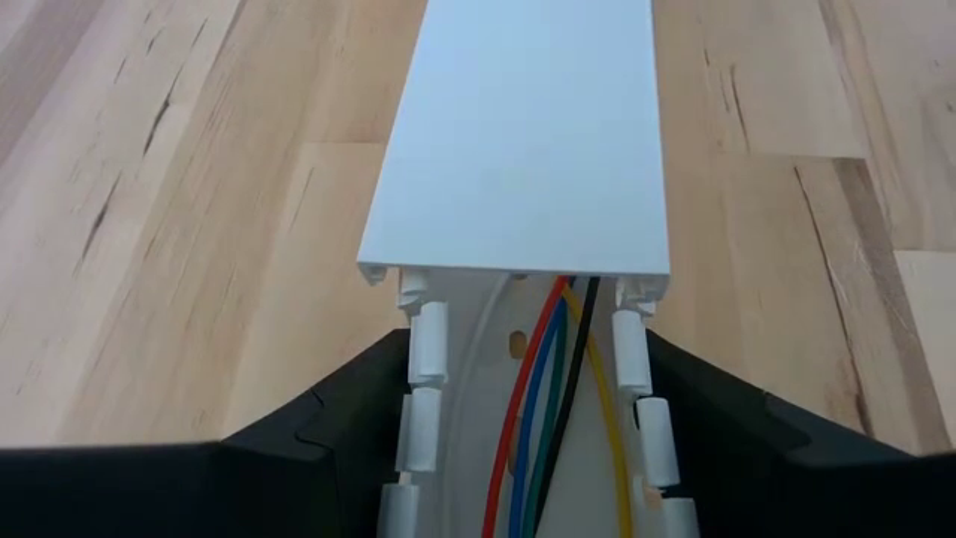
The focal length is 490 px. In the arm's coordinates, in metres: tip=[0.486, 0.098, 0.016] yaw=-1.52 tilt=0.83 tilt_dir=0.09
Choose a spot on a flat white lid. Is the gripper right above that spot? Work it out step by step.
Flat white lid: pixel (522, 135)
Where the gripper would land: (526, 362)
Error right in the picture ≈ 0.000 m
Error up in the picture ≈ 0.033 m
Picture right, in the arm's axes = (cos(yaw), sin(yaw)) = (cos(-1.52), sin(-1.52)) = (0.051, -0.999)
Picture up, in the arm's axes = (-sin(yaw), cos(yaw)) = (0.999, 0.051)
Move = error right * picture right + error up * picture up = 0.000 * (0.051, -0.999) + 0.033 * (0.999, 0.051) = (0.033, 0.002) m
New position = tip + move = (0.486, 0.098) + (0.033, 0.002) = (0.519, 0.100) m
Distance to move = sqrt(0.033^2 + 0.002^2) = 0.033 m
Lined up (within 0.02 m)? 0.033 >= 0.02, so no
